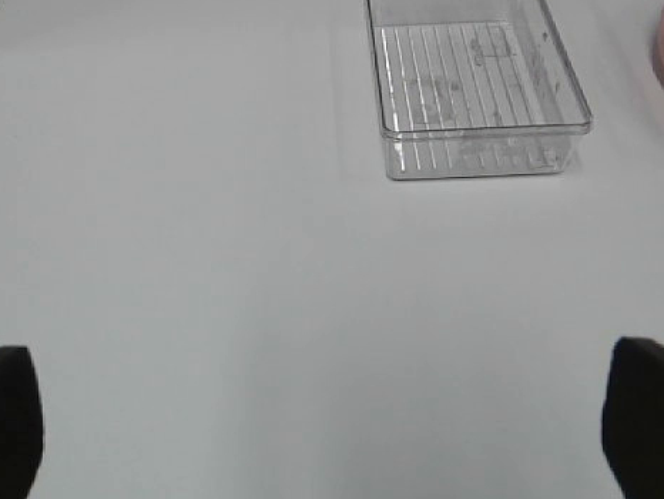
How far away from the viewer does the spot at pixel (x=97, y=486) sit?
From the viewpoint of this photo, the spot at pixel (x=97, y=486) is 357 mm away.
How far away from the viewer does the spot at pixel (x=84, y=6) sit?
From the viewpoint of this photo, the spot at pixel (x=84, y=6) is 601 mm away.
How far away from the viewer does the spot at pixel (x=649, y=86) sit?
From the viewpoint of this photo, the spot at pixel (x=649, y=86) is 532 mm away.
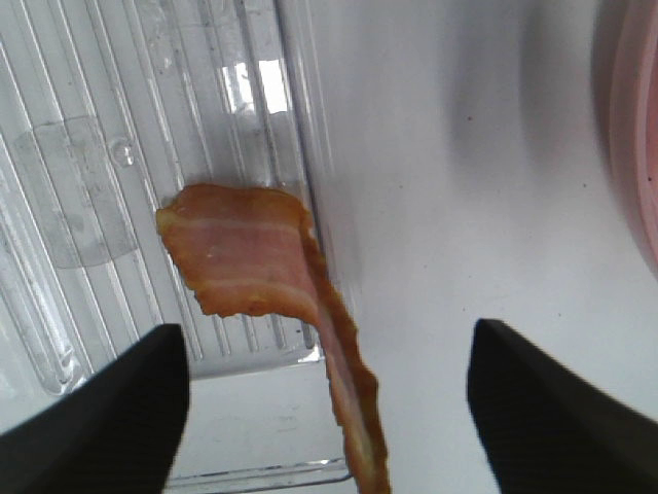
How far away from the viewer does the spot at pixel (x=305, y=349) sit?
From the viewpoint of this photo, the spot at pixel (x=305, y=349) is 199 mm away.
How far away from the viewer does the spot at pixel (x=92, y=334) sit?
From the viewpoint of this photo, the spot at pixel (x=92, y=334) is 197 mm away.
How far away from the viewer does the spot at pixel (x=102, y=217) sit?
From the viewpoint of this photo, the spot at pixel (x=102, y=217) is 180 mm away.
